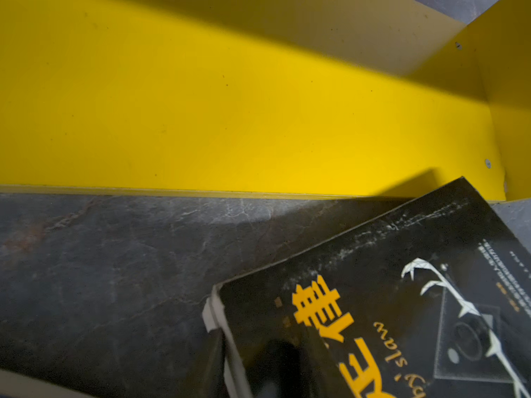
the black book @ (454,336) horizontal side vs hand:
right
TCP advance needed to reach the black book @ (454,336) (centimetres):
1.8
